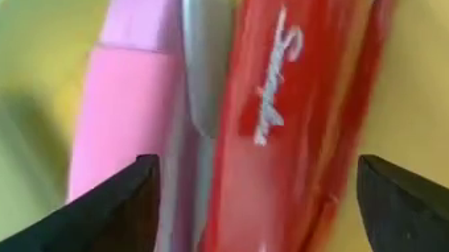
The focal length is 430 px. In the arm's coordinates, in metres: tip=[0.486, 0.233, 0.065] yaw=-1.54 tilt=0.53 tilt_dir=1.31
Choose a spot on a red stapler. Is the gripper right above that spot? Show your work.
Red stapler: at (307, 86)
Where the gripper would land: (278, 166)
Error right in the picture: about 0.007 m
Error up in the picture: about 0.023 m
Picture right, in the arm's axes = (cos(yaw), sin(yaw)) = (cos(-1.54), sin(-1.54)) = (0.031, -1.000)
Picture up, in the arm's axes = (-sin(yaw), cos(yaw)) = (1.000, 0.031)
Move = error right * picture right + error up * picture up = 0.007 * (0.031, -1.000) + 0.023 * (1.000, 0.031) = (0.023, -0.006) m
Goal = tip + move = (0.486, 0.233) + (0.023, -0.006) = (0.509, 0.227) m
Length of the move = sqrt(0.023^2 + (-0.006)^2) = 0.024 m
Lined up (within 0.02 m)? 0.024 >= 0.02, so no
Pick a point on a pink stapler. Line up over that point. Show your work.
Pink stapler: at (130, 86)
Where the gripper would land: (278, 166)
Error right in the picture: about -0.051 m
Error up in the picture: about 0.019 m
Picture right, in the arm's axes = (cos(yaw), sin(yaw)) = (cos(-1.54), sin(-1.54)) = (0.031, -1.000)
Picture up, in the arm's axes = (-sin(yaw), cos(yaw)) = (1.000, 0.031)
Move = error right * picture right + error up * picture up = -0.051 * (0.031, -1.000) + 0.019 * (1.000, 0.031) = (0.017, 0.052) m
Goal = tip + move = (0.486, 0.233) + (0.017, 0.052) = (0.503, 0.285) m
Length of the move = sqrt(0.017^2 + 0.052^2) = 0.055 m
Lined up already (within 0.02 m)? 0.055 >= 0.02, so no
